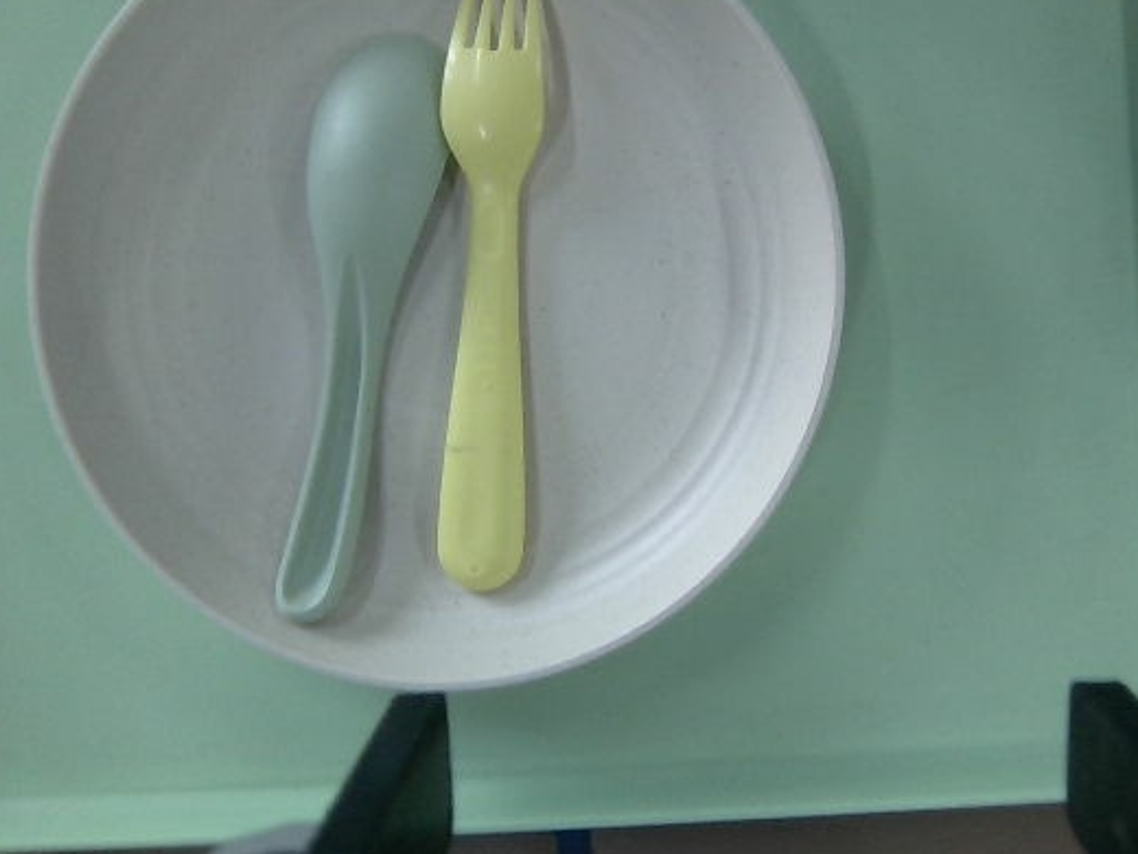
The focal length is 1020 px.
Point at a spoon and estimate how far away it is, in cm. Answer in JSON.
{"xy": [377, 154], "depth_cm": 25.4}
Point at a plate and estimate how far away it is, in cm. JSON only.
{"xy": [683, 226], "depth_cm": 26.9}
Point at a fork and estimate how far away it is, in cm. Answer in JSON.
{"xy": [493, 73], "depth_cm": 25.4}
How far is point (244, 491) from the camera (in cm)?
26.6
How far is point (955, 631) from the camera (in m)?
0.272
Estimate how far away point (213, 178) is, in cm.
26.5
